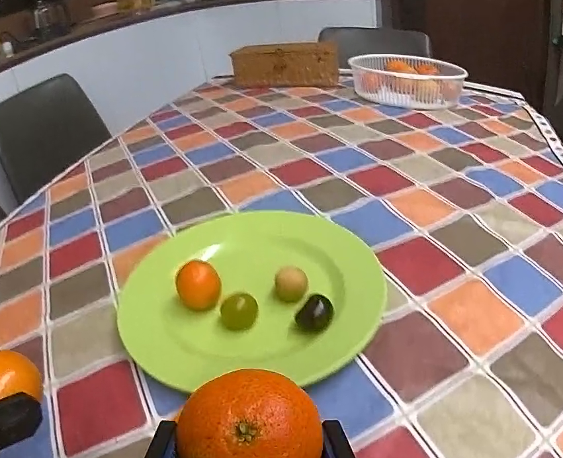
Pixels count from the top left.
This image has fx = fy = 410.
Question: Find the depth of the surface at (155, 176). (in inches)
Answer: About 22.9 in.

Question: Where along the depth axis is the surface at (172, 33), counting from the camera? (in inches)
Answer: About 68.0 in.

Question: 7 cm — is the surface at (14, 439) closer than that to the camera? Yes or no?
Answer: No.

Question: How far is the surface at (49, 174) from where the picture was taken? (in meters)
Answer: About 1.029 m.

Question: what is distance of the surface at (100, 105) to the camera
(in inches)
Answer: About 53.4 in.

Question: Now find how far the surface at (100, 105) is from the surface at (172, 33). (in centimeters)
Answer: About 61.4 cm.

